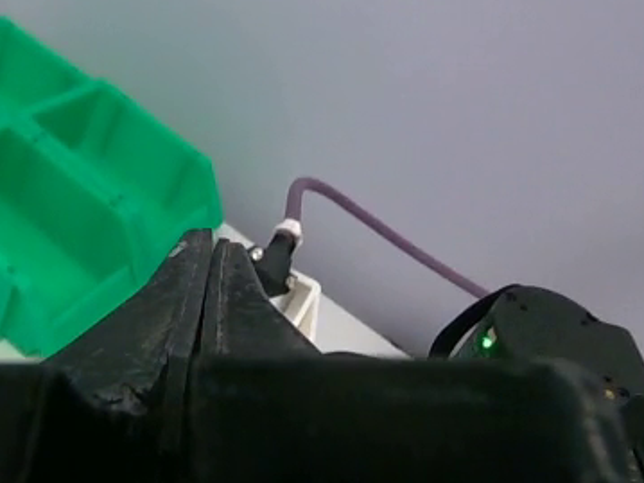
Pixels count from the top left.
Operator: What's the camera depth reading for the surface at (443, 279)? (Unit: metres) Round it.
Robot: 0.70 meters.
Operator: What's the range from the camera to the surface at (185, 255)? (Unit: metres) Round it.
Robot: 0.13 meters.
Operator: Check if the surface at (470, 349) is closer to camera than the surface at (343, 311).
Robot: Yes.
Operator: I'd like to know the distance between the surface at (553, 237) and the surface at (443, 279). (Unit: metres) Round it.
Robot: 0.11 meters.
